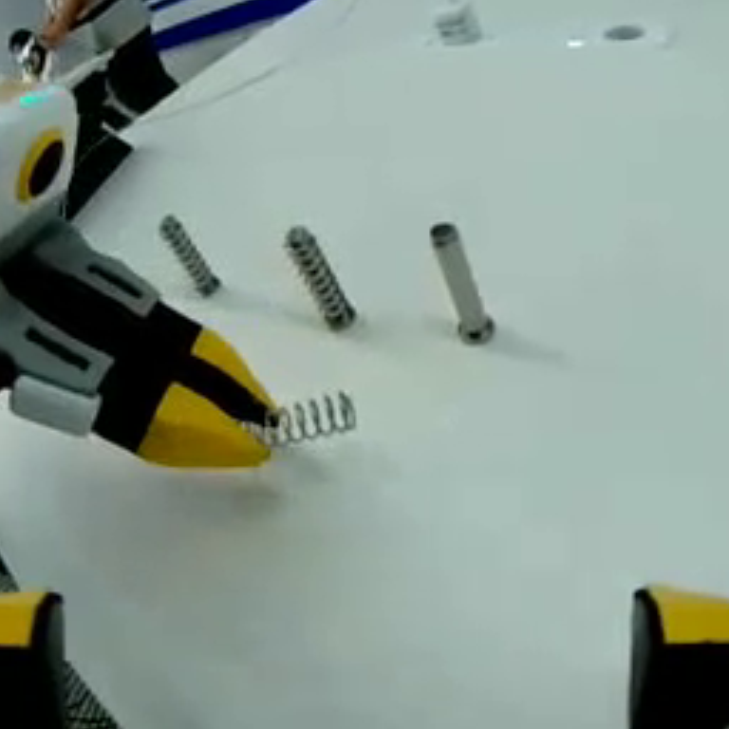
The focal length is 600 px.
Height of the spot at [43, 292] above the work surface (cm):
10.8
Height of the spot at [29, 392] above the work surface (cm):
10.2
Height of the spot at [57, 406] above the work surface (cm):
9.2
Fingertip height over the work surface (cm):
7.0
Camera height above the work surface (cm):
19.2
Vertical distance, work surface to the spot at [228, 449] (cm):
4.2
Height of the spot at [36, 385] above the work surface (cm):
10.2
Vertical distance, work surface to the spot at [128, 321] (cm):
8.2
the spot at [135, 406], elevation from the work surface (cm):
7.3
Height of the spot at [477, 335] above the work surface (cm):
0.0
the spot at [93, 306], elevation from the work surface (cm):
9.2
